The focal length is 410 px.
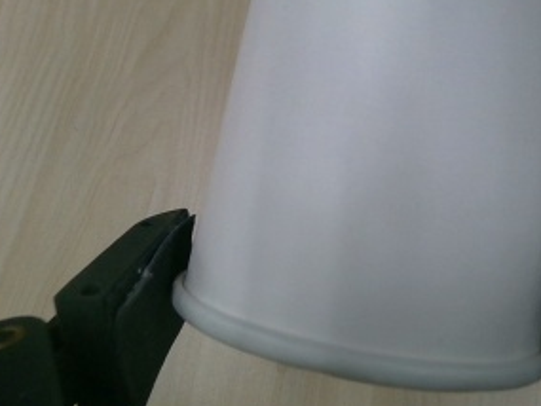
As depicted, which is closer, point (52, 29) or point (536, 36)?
point (536, 36)

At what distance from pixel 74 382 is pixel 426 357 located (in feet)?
0.18

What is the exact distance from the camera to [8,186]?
0.22 meters

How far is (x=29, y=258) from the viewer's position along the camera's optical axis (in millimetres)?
214

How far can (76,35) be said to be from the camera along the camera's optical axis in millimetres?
246

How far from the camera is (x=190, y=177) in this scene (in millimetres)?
220

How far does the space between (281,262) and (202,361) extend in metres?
0.15

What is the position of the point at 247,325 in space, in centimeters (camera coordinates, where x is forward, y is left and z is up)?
(6.6, 0.3, -2.0)

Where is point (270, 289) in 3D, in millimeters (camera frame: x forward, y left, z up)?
(66, 0, -14)

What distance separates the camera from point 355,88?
0.06 m

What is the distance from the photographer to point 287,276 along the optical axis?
0.213 ft

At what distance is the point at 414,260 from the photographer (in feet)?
0.20

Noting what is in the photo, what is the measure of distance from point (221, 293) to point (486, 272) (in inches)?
1.73

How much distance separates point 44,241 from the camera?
0.708 ft

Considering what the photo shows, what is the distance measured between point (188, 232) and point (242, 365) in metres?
0.12

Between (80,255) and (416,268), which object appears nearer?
(416,268)

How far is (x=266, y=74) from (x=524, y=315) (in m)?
0.06

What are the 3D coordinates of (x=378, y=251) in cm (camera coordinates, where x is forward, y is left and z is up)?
(6.2, -1.7, -0.7)

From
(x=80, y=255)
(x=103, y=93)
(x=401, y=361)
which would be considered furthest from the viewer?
(x=103, y=93)

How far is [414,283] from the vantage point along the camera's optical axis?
61mm

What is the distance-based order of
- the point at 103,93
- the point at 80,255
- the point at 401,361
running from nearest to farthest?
1. the point at 401,361
2. the point at 80,255
3. the point at 103,93

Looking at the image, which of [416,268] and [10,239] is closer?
[416,268]
